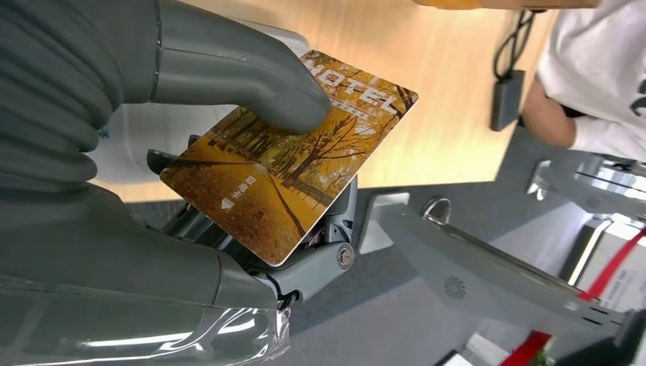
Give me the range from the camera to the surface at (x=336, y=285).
176.5 centimetres
